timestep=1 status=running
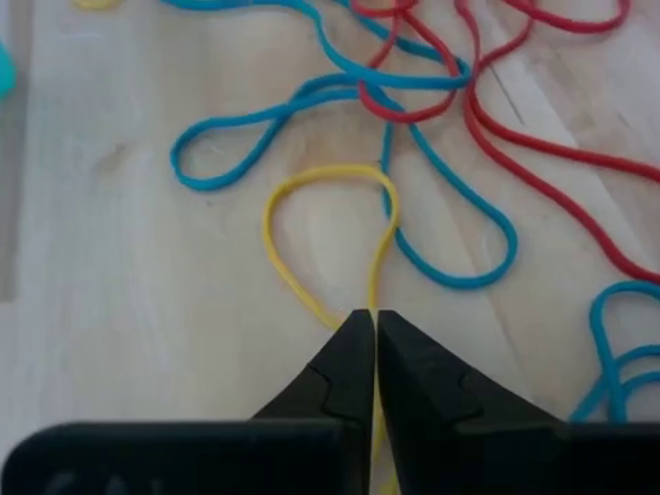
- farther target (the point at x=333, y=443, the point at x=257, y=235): the point at x=257, y=235
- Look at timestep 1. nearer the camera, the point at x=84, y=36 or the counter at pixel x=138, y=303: the counter at pixel x=138, y=303
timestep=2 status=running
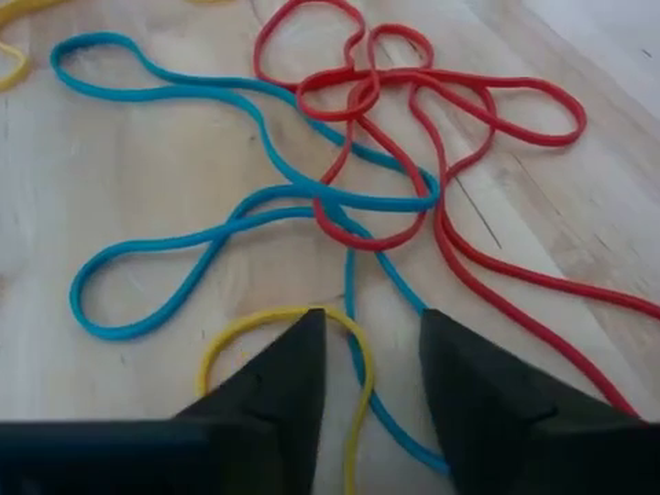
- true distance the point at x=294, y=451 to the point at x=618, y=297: 10 cm
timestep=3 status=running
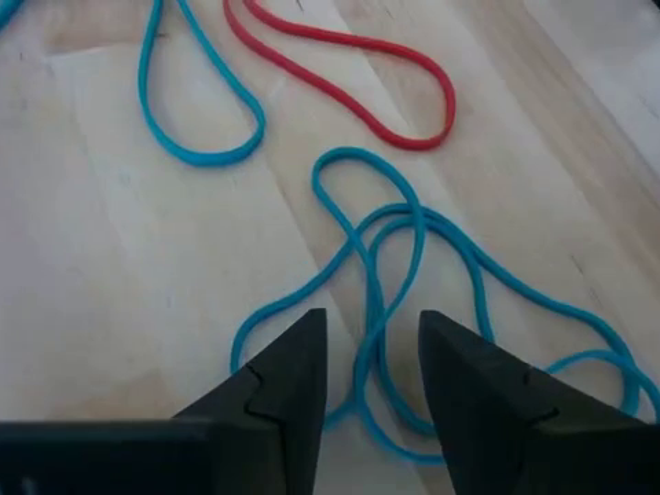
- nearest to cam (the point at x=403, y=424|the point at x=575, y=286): the point at x=403, y=424
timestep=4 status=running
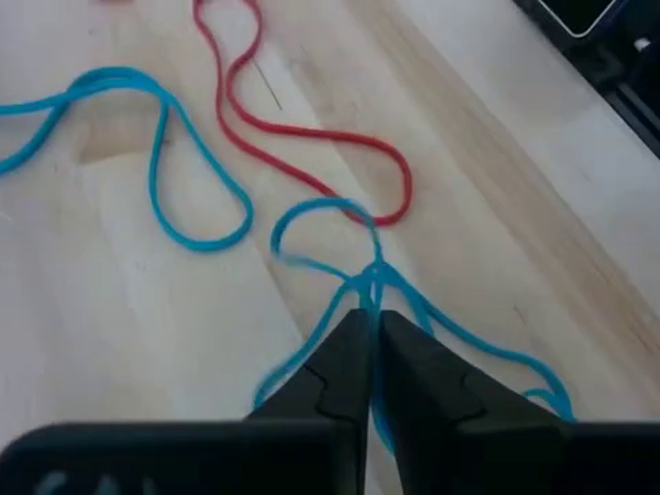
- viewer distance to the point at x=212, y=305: 14 cm
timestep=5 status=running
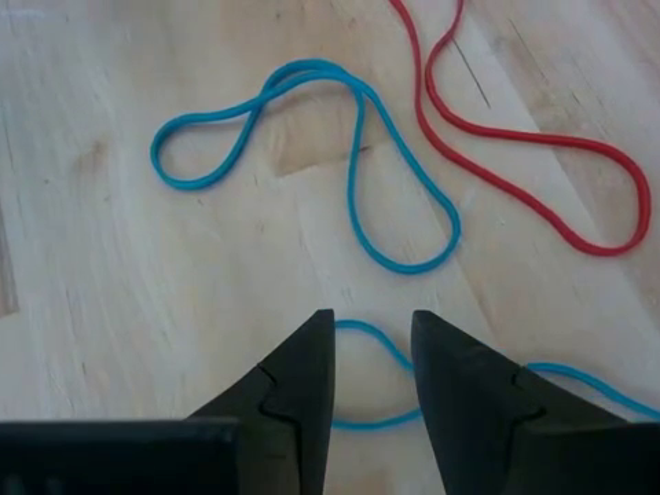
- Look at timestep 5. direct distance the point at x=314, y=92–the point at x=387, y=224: 5 cm
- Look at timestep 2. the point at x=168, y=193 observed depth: 13 cm
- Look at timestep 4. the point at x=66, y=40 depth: 18 cm
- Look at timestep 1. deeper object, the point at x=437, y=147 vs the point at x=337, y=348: the point at x=437, y=147
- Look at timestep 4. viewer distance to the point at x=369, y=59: 20 cm
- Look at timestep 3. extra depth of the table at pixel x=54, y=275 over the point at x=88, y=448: 7 cm
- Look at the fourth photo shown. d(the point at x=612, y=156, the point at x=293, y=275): 16 cm
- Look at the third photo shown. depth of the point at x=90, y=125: 12 cm
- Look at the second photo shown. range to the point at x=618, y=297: 11 cm
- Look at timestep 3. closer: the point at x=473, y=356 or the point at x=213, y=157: the point at x=473, y=356
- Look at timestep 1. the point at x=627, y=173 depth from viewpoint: 13 cm
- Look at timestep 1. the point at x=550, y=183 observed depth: 13 cm
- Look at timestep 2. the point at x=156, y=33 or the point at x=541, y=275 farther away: the point at x=156, y=33
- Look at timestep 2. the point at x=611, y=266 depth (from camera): 12 cm
